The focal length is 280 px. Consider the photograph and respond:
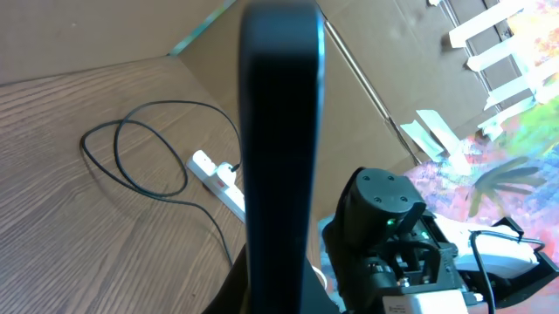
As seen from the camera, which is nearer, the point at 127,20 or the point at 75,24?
the point at 75,24

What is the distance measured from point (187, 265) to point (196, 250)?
3.9 cm

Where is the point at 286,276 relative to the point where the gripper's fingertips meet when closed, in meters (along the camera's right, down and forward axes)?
(0.002, -0.008, -0.033)

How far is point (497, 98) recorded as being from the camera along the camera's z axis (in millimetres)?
934

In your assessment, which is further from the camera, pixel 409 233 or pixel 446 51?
pixel 446 51

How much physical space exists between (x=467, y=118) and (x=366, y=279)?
0.930m

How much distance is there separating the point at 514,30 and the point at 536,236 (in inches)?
33.15

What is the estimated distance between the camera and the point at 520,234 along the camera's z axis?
41.2 centimetres

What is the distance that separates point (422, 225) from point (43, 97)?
555mm

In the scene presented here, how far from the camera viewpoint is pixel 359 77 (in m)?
0.924

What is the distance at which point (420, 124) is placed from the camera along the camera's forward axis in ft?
3.205

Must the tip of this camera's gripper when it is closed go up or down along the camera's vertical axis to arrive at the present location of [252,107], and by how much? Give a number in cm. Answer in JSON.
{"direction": "up", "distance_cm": 4.2}

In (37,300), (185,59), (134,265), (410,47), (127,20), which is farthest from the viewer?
(185,59)

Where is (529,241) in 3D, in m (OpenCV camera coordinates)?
(0.358, 0.120, 0.403)

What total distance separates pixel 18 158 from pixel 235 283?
1.376 feet

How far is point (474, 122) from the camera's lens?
0.970 metres

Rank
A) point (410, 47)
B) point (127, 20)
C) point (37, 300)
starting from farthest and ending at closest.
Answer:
point (410, 47) → point (127, 20) → point (37, 300)

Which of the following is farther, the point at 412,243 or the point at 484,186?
the point at 484,186

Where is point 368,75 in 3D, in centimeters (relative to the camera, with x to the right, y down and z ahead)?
(28.6, -26.7, 92.0)

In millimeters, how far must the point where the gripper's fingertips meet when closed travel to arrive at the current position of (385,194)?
189

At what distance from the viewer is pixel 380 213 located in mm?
247

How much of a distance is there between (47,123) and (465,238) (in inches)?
23.09

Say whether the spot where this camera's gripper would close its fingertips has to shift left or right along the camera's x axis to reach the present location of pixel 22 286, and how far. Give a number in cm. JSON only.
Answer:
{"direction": "left", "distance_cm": 25.7}

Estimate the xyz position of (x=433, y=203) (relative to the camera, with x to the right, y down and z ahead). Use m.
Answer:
(0.602, 0.181, 1.107)

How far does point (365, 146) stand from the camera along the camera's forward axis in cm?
101.4

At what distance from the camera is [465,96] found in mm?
935

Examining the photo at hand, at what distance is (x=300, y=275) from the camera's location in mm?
63
